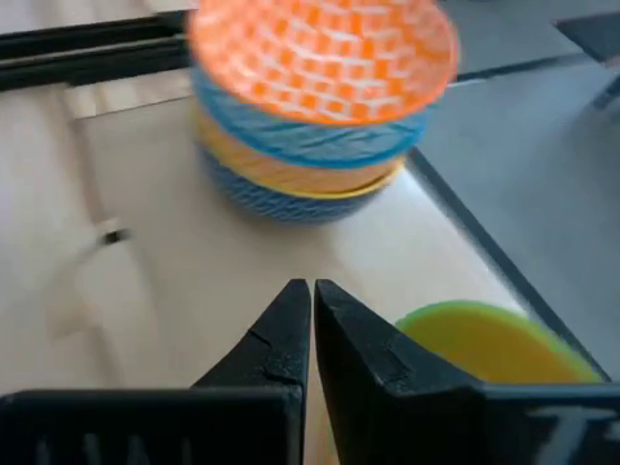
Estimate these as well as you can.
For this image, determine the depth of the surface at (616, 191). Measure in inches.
Its depth is about 77.3 in.

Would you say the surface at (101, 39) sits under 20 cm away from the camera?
Nope

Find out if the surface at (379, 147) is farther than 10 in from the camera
Nope

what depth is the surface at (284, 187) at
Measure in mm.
About 190 mm from the camera.

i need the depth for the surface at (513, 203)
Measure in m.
Close to 1.751 m.

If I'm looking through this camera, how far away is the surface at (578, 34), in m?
Close to 2.509 m.

